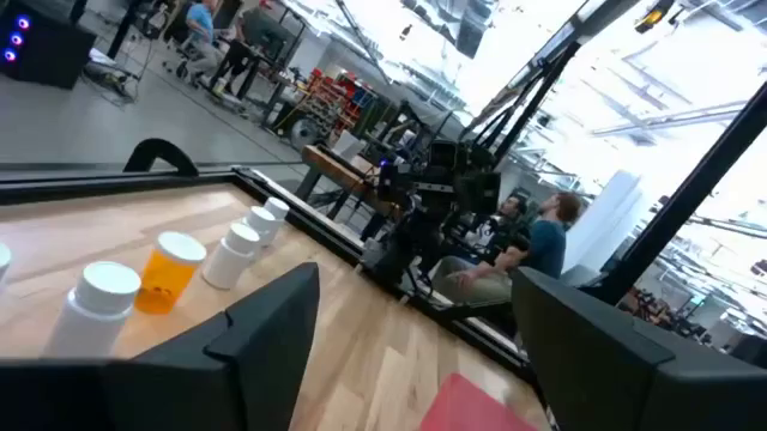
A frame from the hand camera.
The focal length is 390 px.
In the image, the sideways direction away from the white cap at (x=110, y=281) for the gripper is right.
to get centred horizontally in the frame, the white bottle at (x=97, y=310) needs to go right.
